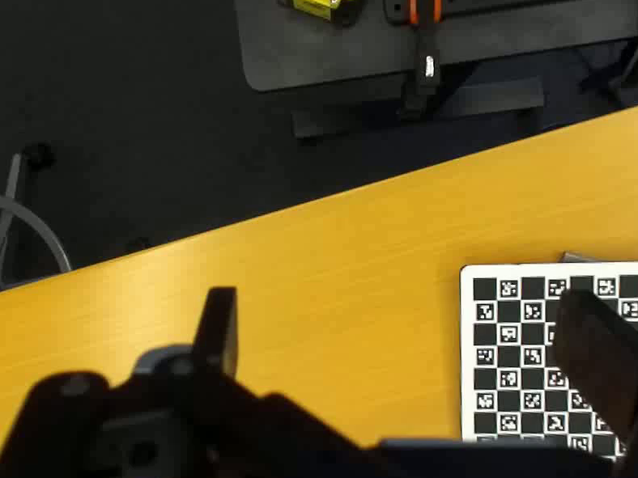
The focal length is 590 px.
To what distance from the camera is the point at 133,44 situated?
1637mm

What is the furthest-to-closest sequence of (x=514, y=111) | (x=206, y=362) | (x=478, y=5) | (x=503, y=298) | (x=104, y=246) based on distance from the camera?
(x=104, y=246)
(x=514, y=111)
(x=478, y=5)
(x=503, y=298)
(x=206, y=362)

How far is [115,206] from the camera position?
165.4cm

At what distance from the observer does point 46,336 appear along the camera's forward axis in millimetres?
567

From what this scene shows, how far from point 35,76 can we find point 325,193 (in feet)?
2.961

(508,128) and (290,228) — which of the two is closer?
(290,228)

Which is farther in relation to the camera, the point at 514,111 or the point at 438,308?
the point at 514,111

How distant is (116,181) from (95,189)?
6.9 cm

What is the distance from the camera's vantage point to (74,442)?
0.301ft

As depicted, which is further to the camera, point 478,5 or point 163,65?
point 163,65

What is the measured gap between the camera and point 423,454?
96mm

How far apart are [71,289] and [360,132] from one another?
114.0 centimetres

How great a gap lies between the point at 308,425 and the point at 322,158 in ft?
5.041

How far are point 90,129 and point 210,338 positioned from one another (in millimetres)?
1682

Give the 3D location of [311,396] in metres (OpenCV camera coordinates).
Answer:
(-0.008, 0.146, 0.552)

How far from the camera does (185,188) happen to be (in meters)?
1.639

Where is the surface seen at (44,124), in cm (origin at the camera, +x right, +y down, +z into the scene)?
(-79.1, -33.1, 166.1)

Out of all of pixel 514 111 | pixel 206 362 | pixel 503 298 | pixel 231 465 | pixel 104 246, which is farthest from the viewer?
pixel 104 246

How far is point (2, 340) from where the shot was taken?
570 mm

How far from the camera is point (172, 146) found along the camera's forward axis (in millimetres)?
1637

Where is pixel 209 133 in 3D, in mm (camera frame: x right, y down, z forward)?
(-306, -295, 1629)

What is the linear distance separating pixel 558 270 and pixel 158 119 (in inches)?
53.17

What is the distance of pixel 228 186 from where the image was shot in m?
1.630
